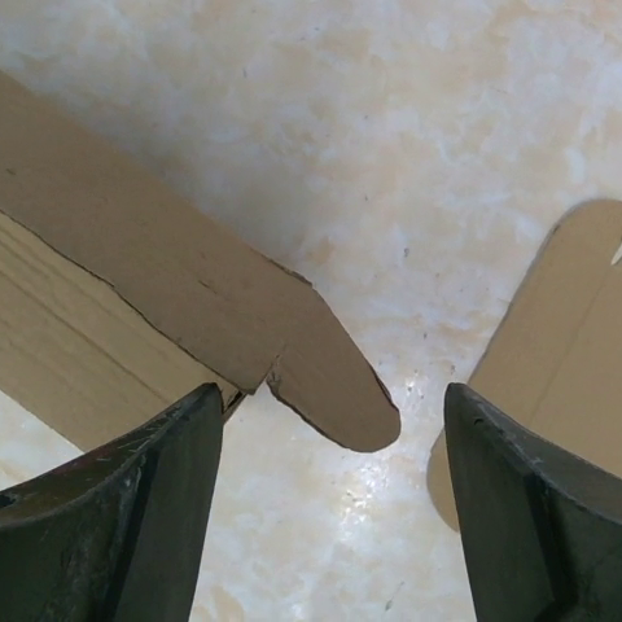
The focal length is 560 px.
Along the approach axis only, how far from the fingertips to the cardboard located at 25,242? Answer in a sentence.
Ignoring sideways offset, the cardboard located at 25,242 is ahead of the fingertips along the approach axis by 0.051 metres.
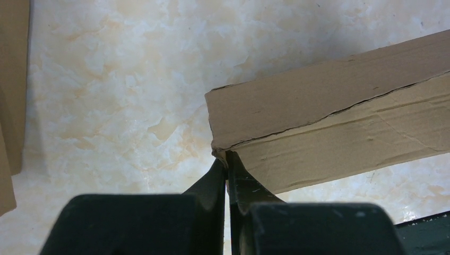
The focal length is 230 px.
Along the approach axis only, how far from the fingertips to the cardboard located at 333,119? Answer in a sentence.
Ignoring sideways offset, the cardboard located at 333,119 is ahead of the fingertips along the approach axis by 0.022 metres.
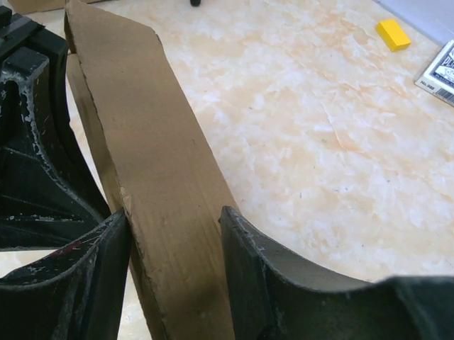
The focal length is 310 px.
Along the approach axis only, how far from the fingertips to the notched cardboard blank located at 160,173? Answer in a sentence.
Ignoring sideways offset, the notched cardboard blank located at 160,173 is ahead of the fingertips along the approach axis by 0.016 metres.
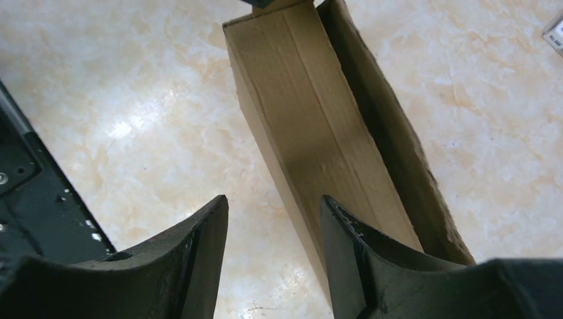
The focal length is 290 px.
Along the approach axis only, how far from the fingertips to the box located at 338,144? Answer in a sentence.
Ignoring sideways offset, the box located at 338,144 is ahead of the fingertips along the approach axis by 0.036 metres.
